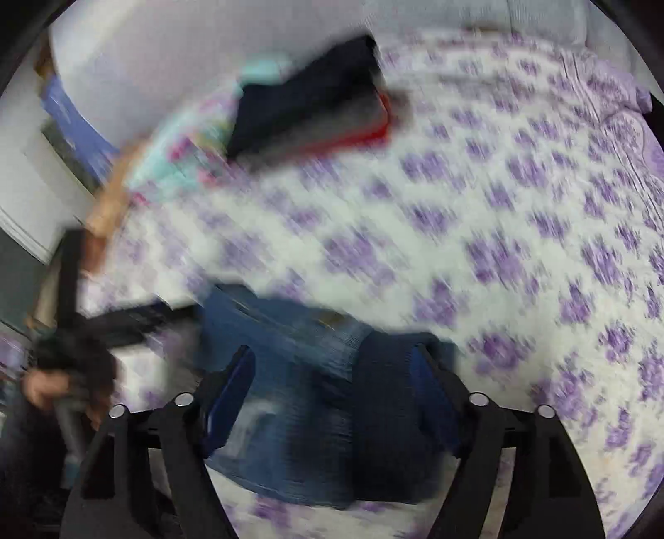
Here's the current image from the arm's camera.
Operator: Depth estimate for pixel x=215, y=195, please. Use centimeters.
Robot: Depth: 43.0 centimeters.
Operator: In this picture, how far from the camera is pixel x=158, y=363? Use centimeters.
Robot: It's 30.0 centimeters away.
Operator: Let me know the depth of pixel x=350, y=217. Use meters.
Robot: 0.306 meters, roughly.
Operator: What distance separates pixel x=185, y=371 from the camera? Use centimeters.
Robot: It's about 28.2 centimeters away.
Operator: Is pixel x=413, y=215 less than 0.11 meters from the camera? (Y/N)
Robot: N
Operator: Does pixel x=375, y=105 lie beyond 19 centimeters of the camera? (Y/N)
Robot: Y
